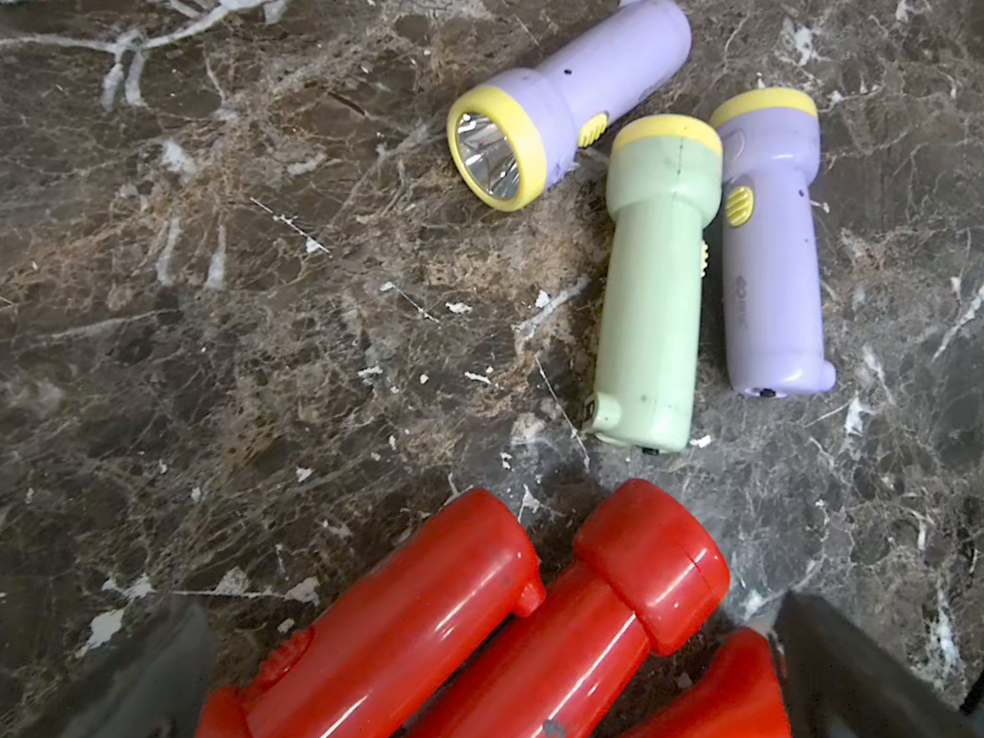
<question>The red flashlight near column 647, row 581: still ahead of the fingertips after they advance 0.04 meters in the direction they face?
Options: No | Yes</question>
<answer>Yes</answer>
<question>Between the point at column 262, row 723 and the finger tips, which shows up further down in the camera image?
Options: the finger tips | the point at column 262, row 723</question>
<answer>the point at column 262, row 723</answer>
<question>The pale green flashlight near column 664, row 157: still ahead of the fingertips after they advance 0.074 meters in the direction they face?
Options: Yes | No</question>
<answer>Yes</answer>
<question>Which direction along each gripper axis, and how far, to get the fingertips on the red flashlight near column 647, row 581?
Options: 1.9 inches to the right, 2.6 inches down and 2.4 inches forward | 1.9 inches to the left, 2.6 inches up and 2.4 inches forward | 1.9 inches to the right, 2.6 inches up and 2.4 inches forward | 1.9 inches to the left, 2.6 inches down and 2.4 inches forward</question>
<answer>1.9 inches to the right, 2.6 inches down and 2.4 inches forward</answer>
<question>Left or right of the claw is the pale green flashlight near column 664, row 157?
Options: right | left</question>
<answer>right</answer>
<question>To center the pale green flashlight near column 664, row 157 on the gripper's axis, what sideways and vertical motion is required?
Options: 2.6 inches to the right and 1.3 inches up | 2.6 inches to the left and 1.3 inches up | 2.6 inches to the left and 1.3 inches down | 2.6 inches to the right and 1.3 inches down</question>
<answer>2.6 inches to the right and 1.3 inches up</answer>
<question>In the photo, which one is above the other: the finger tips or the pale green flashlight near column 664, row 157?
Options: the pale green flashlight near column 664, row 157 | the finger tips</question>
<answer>the pale green flashlight near column 664, row 157</answer>
